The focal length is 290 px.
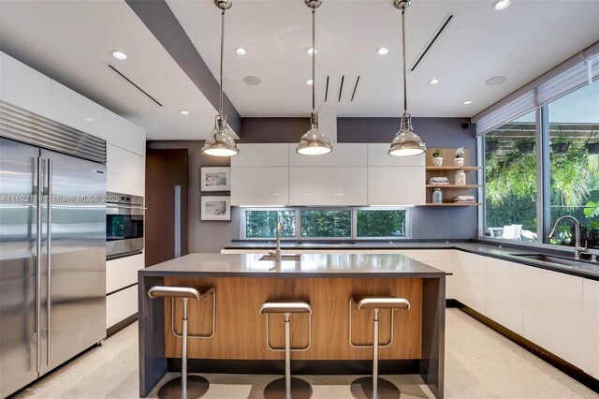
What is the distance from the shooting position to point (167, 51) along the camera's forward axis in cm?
213

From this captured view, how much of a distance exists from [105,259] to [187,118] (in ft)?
6.00

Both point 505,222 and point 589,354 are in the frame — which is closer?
point 589,354

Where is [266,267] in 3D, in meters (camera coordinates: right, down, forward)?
(-0.25, 0.51, 2.22)

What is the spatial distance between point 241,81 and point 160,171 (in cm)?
216

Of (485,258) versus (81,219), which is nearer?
(81,219)

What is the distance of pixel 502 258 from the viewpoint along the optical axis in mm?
3102

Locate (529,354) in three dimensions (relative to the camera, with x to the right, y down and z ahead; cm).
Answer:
(217, 146, 276)

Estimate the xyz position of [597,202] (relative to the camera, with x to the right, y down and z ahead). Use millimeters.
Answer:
(2806, 31, 2756)

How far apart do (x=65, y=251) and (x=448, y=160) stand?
15.8ft

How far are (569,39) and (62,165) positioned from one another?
446cm

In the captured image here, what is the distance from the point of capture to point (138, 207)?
3.50 metres

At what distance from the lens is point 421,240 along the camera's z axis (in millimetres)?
4551

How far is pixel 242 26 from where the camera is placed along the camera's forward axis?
2344 millimetres

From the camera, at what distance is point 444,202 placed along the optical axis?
4520 mm

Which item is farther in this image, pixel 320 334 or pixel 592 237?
pixel 592 237

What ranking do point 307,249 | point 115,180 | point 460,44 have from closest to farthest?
point 460,44
point 115,180
point 307,249

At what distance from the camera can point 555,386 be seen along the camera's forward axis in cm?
225

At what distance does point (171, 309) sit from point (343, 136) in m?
3.38

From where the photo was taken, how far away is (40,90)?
2229 mm

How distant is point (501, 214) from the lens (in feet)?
13.7

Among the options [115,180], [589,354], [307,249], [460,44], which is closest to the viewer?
[589,354]

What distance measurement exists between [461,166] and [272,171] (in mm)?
2785
